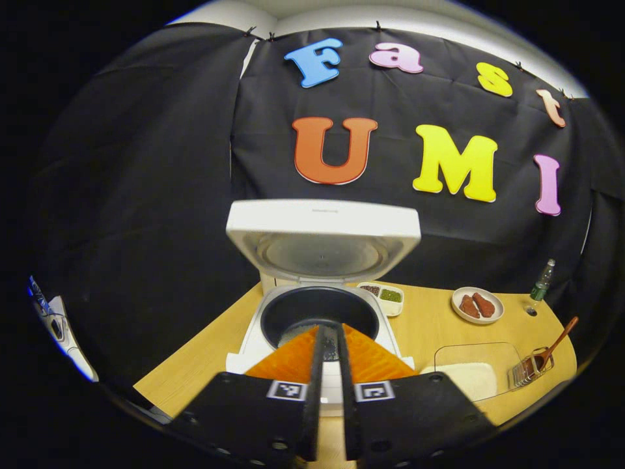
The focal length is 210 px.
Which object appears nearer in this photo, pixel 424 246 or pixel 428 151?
pixel 428 151

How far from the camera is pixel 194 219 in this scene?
73.3cm

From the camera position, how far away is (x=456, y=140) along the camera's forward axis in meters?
0.578

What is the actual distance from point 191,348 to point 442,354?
1.983ft

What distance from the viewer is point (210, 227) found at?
0.799 meters

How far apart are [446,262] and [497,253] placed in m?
0.253

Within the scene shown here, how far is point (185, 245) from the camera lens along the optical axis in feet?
2.363

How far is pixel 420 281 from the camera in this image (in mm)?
768

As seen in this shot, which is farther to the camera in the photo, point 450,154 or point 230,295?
point 230,295

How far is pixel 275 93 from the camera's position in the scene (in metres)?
0.696

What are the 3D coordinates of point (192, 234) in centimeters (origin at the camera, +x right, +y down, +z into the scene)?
(-48.6, 0.0, 73.8)

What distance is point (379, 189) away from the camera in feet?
2.387

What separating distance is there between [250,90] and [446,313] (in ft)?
4.112

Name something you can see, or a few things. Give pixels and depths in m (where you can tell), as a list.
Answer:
- rice tray (477, 371): 0.239 m
- cooker (321, 313)

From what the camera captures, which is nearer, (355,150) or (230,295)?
(355,150)

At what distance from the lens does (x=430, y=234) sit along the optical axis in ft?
2.315

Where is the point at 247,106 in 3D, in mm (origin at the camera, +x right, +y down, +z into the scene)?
(-310, -632, 720)

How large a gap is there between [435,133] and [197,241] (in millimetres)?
1051
